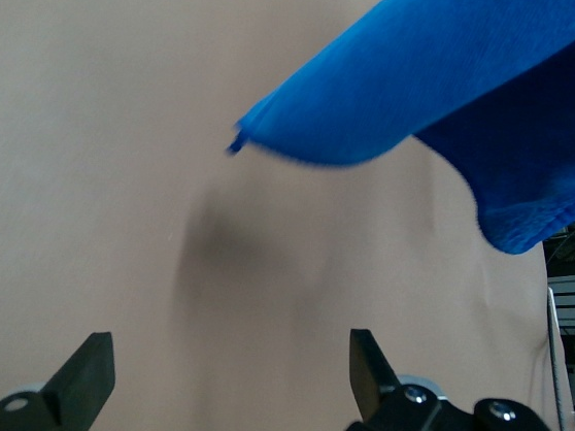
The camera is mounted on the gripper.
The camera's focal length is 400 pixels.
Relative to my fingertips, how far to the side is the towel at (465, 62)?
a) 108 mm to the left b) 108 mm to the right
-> b
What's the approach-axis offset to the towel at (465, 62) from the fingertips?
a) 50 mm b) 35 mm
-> b
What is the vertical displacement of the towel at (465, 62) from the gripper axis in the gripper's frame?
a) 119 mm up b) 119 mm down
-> a
